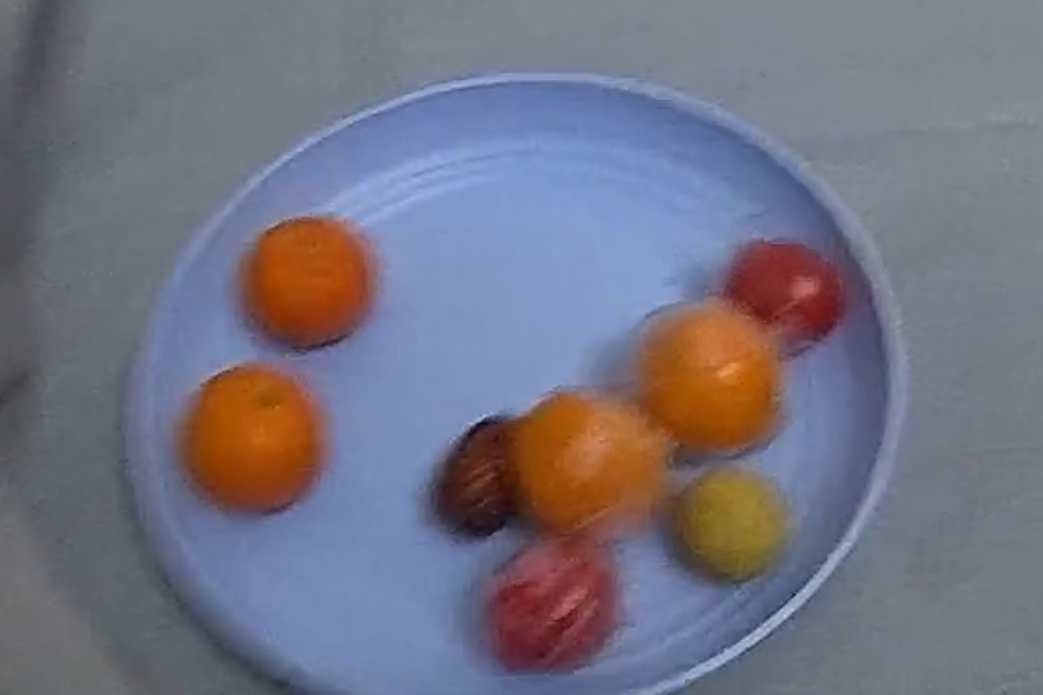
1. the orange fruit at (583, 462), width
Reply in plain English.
The orange fruit at (583, 462): about 3.6 cm.
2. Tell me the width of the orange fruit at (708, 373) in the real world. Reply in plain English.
My estimate is 3.4 cm.
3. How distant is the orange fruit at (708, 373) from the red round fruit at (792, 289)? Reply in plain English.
Straight line: 3.8 cm.
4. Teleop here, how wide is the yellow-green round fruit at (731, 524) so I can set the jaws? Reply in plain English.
My estimate is 2.7 cm.
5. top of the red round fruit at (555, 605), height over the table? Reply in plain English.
Its top is 2.7 cm up.
